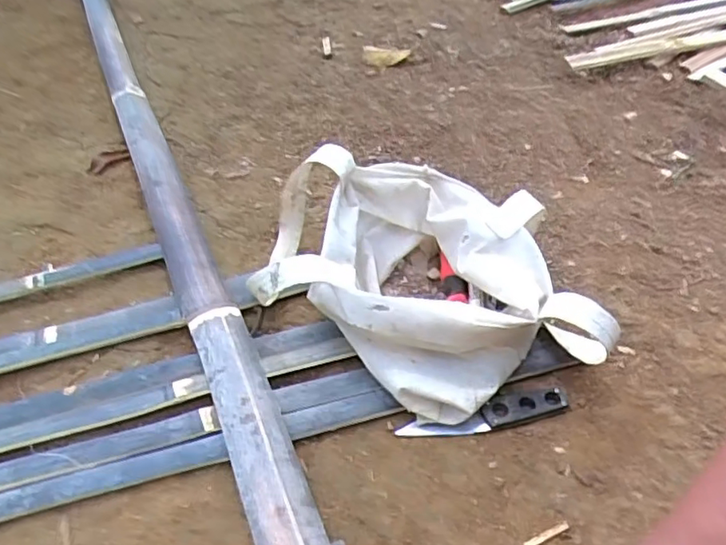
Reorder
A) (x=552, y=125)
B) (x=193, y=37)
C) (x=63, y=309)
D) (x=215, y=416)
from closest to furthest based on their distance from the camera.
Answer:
1. (x=215, y=416)
2. (x=63, y=309)
3. (x=552, y=125)
4. (x=193, y=37)

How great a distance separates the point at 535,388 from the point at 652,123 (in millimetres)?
489

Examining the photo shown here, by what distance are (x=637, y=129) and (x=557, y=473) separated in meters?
0.541

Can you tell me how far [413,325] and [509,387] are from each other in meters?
0.121

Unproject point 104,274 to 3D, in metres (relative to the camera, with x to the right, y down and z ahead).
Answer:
(-0.283, 0.002, 0.671)

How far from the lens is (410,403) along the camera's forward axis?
529 mm

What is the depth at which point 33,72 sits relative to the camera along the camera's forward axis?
106.6cm

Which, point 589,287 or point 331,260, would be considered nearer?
point 331,260

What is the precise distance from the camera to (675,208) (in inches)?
29.45

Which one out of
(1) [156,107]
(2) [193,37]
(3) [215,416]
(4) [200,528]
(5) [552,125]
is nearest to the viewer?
(4) [200,528]

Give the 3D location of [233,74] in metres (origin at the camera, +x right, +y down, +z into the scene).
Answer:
(-0.220, -0.336, 1.040)

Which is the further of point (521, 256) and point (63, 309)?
point (63, 309)

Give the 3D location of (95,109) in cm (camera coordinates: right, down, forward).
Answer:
(-42.4, -25.9, 97.0)

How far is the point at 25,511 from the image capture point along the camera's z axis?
0.479m

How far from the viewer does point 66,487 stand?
0.493 m

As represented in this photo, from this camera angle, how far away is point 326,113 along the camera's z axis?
0.943 metres

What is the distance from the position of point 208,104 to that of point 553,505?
77.3cm

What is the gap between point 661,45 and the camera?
0.992 metres

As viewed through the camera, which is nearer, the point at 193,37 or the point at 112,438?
the point at 112,438

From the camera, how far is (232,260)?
0.699 meters

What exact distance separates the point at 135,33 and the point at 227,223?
637 millimetres

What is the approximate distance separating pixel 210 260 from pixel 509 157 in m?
0.428

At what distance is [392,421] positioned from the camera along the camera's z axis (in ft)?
1.781
